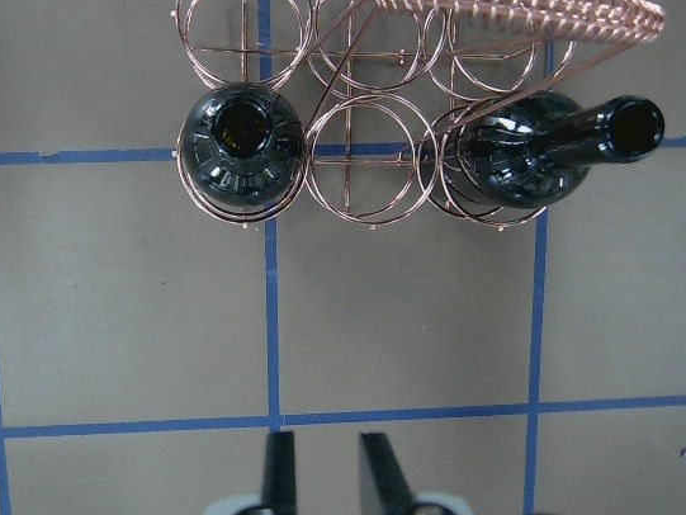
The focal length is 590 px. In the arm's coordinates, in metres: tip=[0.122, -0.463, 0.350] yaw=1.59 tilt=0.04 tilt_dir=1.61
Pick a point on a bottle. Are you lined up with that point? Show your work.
Bottle: pixel (242, 138)
Going straight down, the gripper lands at: (281, 282)
Gap right in the picture ≈ -0.022 m
Gap up in the picture ≈ 0.097 m
Picture right, in the arm's axes = (cos(yaw), sin(yaw)) = (cos(1.59), sin(1.59)) = (-0.019, 1.000)
Picture up, in the arm's axes = (-sin(yaw), cos(yaw)) = (-1.000, -0.019)
Move = gap right × picture right + gap up × picture up = -0.022 × (-0.019, 1.000) + 0.097 × (-1.000, -0.019) = (-0.097, -0.024) m
Goal = tip + move = (0.122, -0.463) + (-0.097, -0.024) = (0.025, -0.487) m
Distance to move = √((-0.097)² + (-0.024)²) = 0.100 m
Lined up (within 0.02 m)? 0.100 ≥ 0.02, so no
